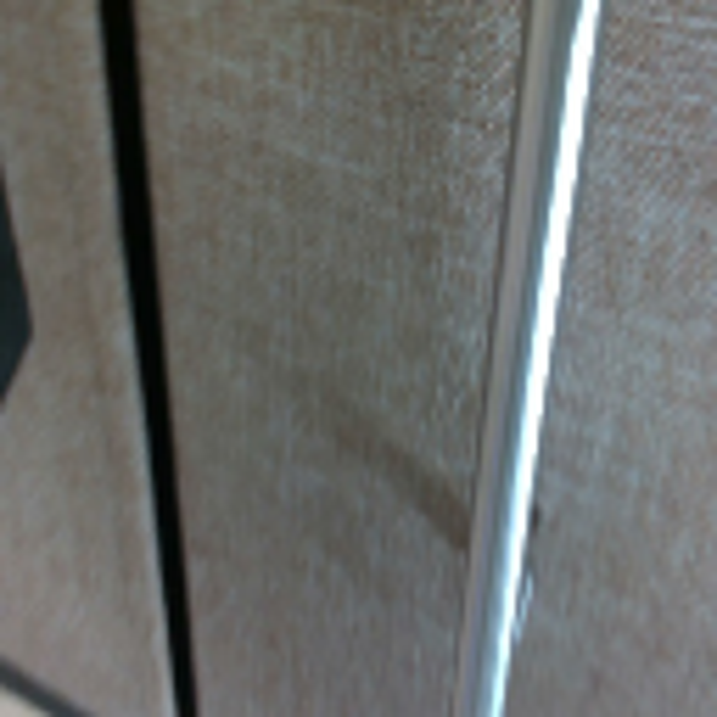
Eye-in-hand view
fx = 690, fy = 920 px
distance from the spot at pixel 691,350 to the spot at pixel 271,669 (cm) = 14.9
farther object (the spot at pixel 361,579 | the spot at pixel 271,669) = spot at pixel 271,669
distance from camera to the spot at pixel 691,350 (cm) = 13.4
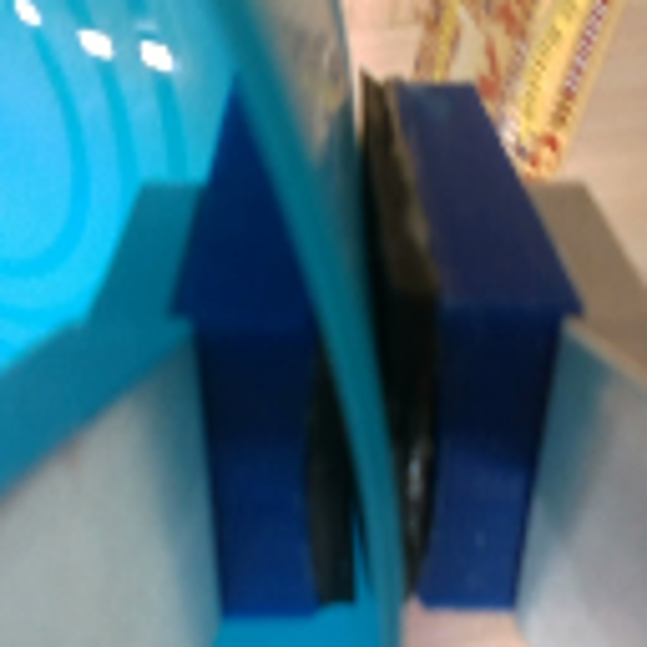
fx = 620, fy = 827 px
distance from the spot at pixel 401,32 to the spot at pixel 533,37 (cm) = 12.6
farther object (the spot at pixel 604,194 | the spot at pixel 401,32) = spot at pixel 604,194
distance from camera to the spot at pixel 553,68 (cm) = 26.4
